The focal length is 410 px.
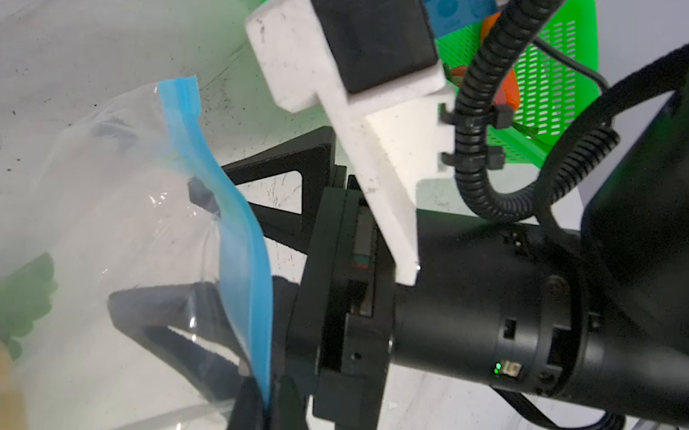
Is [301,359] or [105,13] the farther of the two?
[105,13]

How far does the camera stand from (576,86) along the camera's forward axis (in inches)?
18.38

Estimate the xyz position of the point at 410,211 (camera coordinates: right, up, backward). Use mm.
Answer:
(19, 2, -140)

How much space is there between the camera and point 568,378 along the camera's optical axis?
0.149 metres

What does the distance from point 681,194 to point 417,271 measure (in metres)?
0.069

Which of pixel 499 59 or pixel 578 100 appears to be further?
pixel 578 100

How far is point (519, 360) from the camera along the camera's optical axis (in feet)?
0.492

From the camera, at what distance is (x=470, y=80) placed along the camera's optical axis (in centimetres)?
12.0

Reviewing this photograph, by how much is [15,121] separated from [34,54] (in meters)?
0.043

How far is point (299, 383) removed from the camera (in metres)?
0.128

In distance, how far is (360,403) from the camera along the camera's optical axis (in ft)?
0.446

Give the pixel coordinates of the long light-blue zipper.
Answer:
(238,264)

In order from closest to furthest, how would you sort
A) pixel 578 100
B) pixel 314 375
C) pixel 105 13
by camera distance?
pixel 314 375
pixel 105 13
pixel 578 100

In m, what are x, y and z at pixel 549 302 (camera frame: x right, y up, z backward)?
(0.062, -0.025, -0.148)

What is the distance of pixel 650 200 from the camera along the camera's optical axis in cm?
11.7

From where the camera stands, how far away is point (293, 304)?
0.124 meters

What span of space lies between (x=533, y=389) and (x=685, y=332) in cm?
4.7

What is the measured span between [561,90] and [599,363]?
0.396 metres
